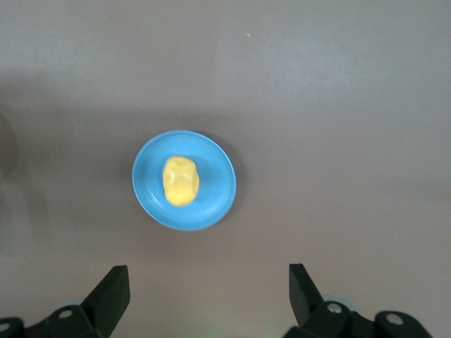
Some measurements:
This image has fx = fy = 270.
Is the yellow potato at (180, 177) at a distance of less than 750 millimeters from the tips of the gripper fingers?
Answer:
yes
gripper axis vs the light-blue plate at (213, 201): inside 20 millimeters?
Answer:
no
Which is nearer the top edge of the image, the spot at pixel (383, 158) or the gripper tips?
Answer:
the spot at pixel (383, 158)
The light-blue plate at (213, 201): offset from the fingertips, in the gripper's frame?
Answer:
12 millimeters to the left, 43 millimeters down, 366 millimeters forward
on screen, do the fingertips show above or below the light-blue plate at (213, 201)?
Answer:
below
